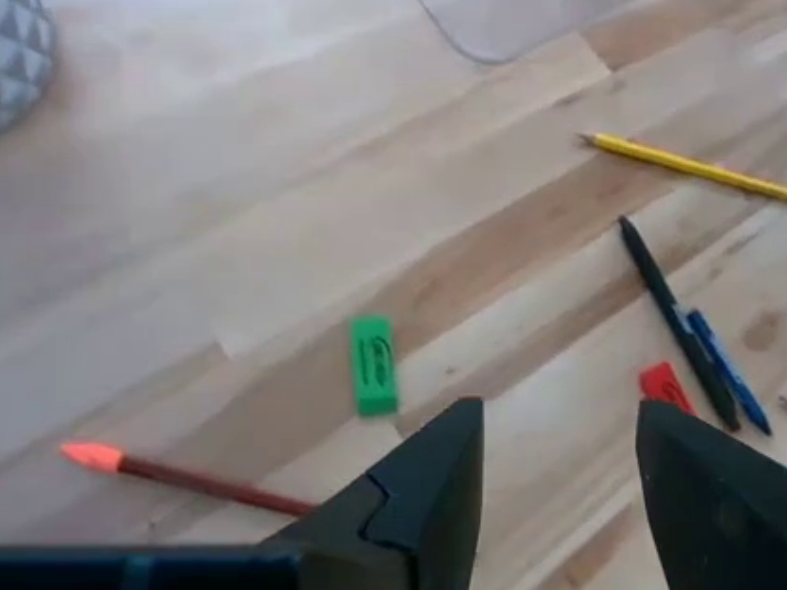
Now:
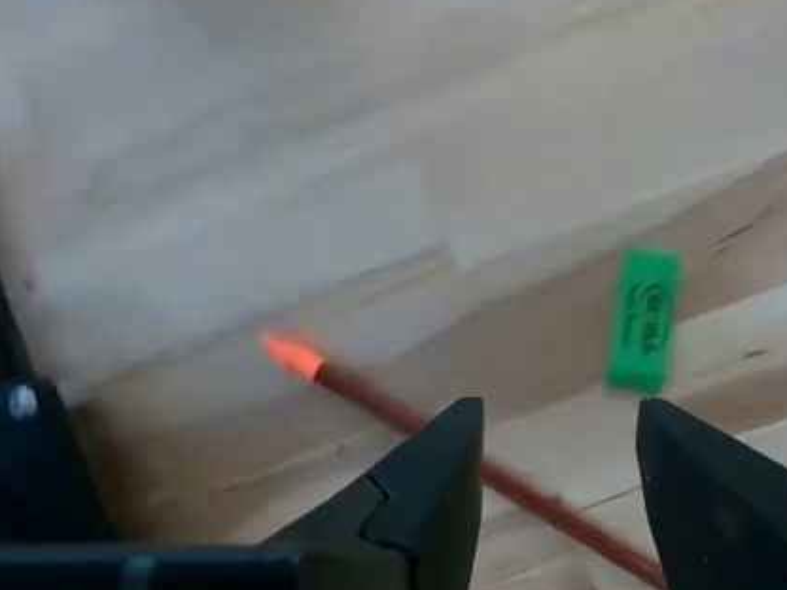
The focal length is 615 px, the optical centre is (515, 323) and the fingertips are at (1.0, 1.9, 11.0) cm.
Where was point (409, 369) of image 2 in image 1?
[197, 446]
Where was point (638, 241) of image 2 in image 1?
[356, 314]
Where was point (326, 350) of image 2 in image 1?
[122, 445]
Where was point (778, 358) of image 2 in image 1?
[465, 370]
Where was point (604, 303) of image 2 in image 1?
[344, 359]
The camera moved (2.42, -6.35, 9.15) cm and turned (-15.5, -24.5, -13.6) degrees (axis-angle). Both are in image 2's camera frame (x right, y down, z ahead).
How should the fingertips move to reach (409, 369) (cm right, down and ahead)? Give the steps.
Same point in image 1: (197, 446)
Lens distortion: small
Corrected for the turn = (197, 446) rotated by (15.5, 24.5, 13.6) degrees = (486, 233)
Disparity in y = 233 − 369 = -136 px
Pixels from centre = 233 − 323 = -90 px
Depth = (focal length × move down − pixels from centre × move ahead) ÷ disparity = (615 × (-6.35) − (-90) × 9.15) ÷ (-136) = (-3905.25 − (-823.5)) ÷ (-136) = -3081.75 ÷ (-136) = 22.7 cm
Right of the camera = (x − centre x) × depth ÷ focal length = (409 − 515) × 22.7 ÷ 615 = -3.9 cm
Down from the camera = (y − centre y) × depth ÷ focal length = (369 − 323) × 22.7 ÷ 615 = 1.7 cm
Offset = (right, down, depth) − fingertips = (-3.9, 1.7, 22.7) − (1.0, 1.9, 11.0) = (-4.9, -0.2, 11.7) cm
Between the fingers? no
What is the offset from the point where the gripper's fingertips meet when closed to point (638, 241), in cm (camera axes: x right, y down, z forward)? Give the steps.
Same point in image 1: (356, 314)
Lens distortion: small
Corrected for the turn = (356, 314) rotated by (15.5, 24.5, 13.6) degrees = (649, 136)
Disparity in y = 136 − 241 = -105 px
Pixels from centre = 136 − 323 = -187 px
Depth = (focal length × move down − pixels from centre × move ahead) ÷ disparity = (615 × (-6.35) − (-187) × 9.15) ÷ (-105) = (-3905.25 − (-1711.05)) ÷ (-105) = -2194.2 ÷ (-105) = 20.9 cm
Right of the camera = (x − centre x) × depth ÷ focal length = (638 − 515) × 20.9 ÷ 615 = 4.2 cm
Down from the camera = (y − centre y) × depth ÷ focal length = (241 − 323) × 20.9 ÷ 615 = -2.8 cm
Offset = (right, down, depth) − fingertips = (4.2, -2.8, 20.9) − (1.0, 1.9, 11.0) = (3.2, -4.7, 9.9) cm
Between the fingers? no
